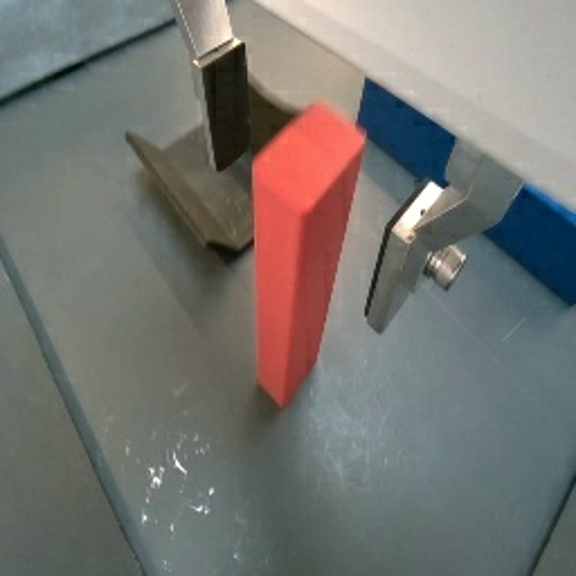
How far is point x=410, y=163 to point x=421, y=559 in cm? about 25.3 cm
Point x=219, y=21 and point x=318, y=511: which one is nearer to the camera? point x=219, y=21
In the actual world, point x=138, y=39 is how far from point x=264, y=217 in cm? about 39.2 cm
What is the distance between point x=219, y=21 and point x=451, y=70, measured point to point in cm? about 9.9 cm
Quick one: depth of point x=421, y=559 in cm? about 20.8 cm
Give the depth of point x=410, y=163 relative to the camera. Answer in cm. about 33.9 cm
